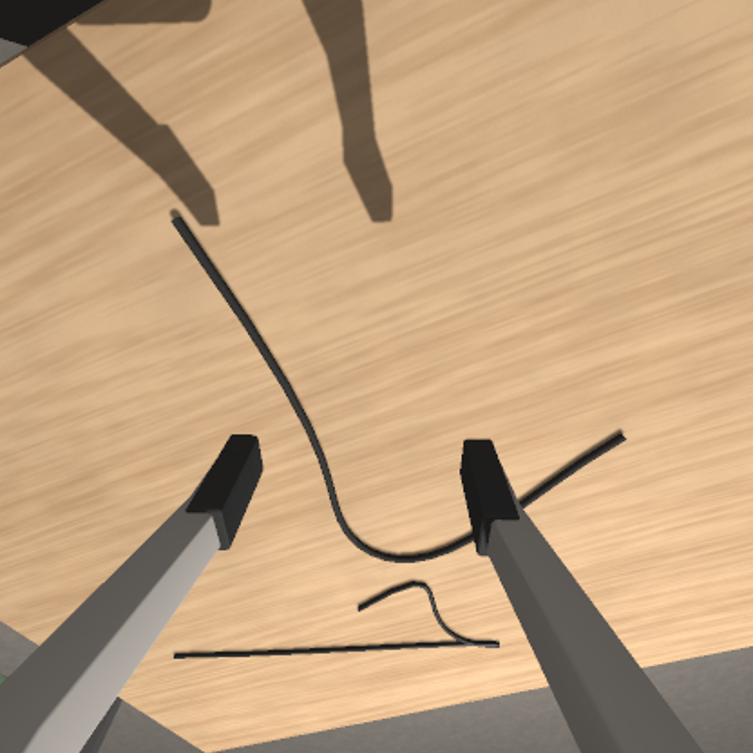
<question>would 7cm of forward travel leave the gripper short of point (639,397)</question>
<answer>yes</answer>
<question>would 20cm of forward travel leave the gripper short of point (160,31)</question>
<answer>no</answer>
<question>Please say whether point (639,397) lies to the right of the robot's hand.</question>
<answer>yes</answer>
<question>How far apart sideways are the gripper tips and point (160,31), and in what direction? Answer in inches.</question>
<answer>3.3in to the left</answer>
